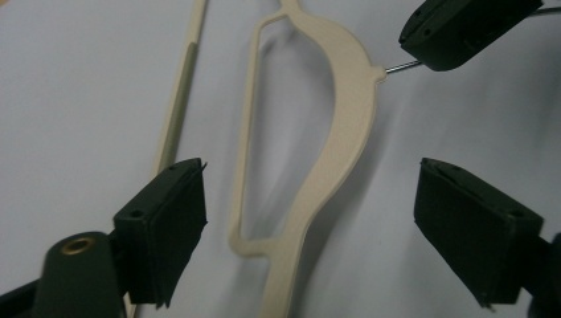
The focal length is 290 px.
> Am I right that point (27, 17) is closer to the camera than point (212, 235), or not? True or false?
False.
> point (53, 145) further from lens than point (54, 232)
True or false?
True.
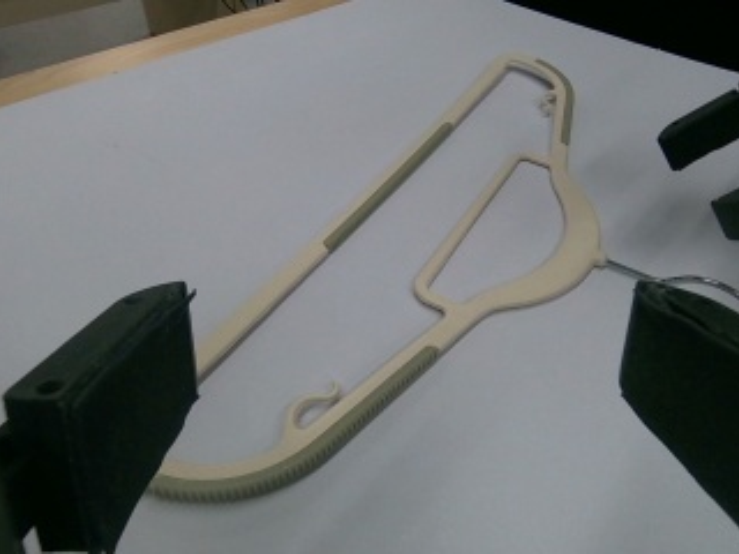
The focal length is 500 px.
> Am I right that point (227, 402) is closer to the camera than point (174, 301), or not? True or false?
False.
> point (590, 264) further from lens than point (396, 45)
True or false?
False.
